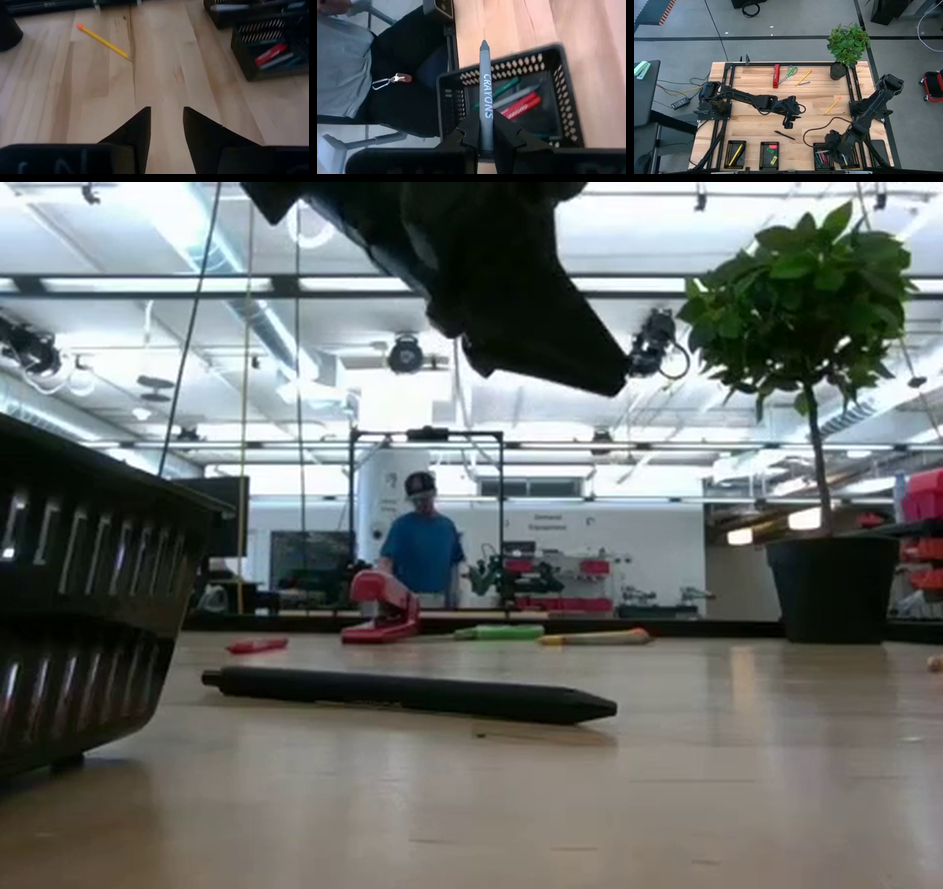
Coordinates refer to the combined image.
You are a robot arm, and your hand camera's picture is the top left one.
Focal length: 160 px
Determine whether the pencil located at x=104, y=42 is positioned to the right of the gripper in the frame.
No

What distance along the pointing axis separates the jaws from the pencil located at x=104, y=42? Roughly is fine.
26 centimetres or so.

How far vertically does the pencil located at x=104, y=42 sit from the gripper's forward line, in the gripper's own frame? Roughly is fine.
Just 3 centimetres up.

